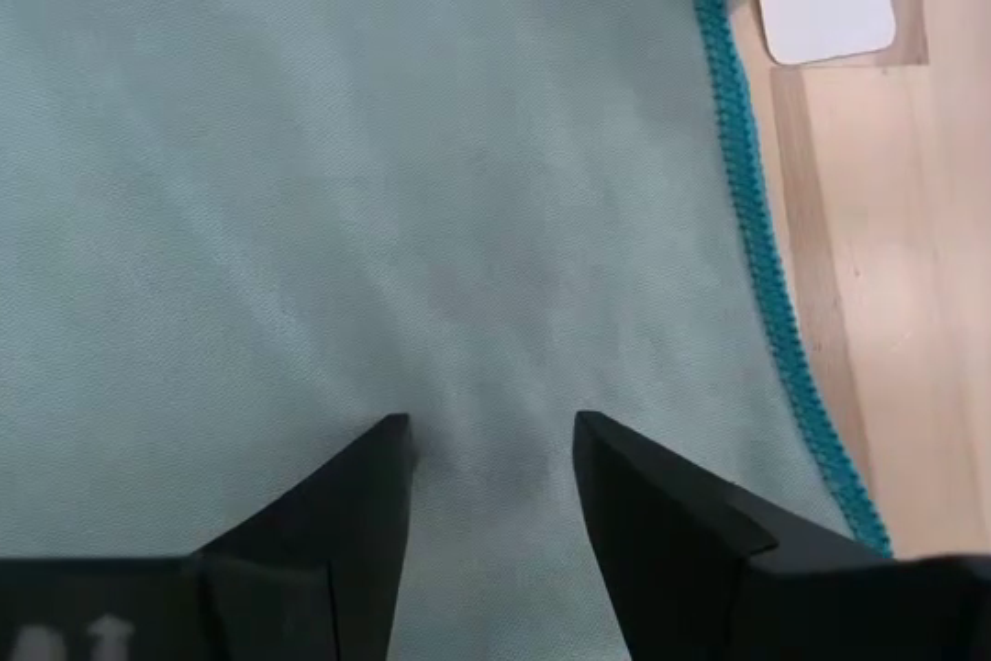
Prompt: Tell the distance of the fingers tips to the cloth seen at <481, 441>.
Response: approximately 0.1 inches

